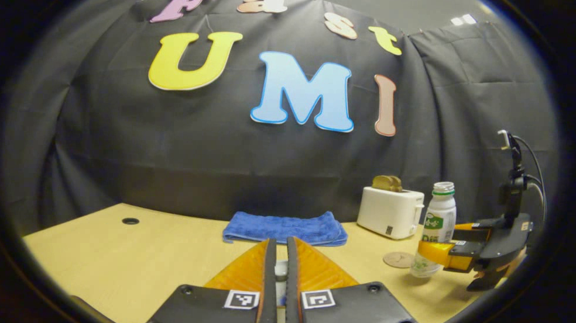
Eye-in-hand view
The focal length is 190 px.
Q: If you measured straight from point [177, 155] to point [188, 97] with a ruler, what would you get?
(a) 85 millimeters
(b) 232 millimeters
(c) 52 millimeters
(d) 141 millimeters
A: b
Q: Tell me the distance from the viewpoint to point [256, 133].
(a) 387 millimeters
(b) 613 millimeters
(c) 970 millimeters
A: b
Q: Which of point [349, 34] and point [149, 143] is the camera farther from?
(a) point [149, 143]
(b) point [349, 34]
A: b
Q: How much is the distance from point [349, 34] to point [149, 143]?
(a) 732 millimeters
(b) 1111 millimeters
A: b
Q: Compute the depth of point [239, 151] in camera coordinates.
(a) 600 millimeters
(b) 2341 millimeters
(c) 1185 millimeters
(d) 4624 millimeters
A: a
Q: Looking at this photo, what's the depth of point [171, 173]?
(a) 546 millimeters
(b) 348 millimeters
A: a
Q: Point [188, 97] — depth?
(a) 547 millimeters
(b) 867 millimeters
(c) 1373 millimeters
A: a
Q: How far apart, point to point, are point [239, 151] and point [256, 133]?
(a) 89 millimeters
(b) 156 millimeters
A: a
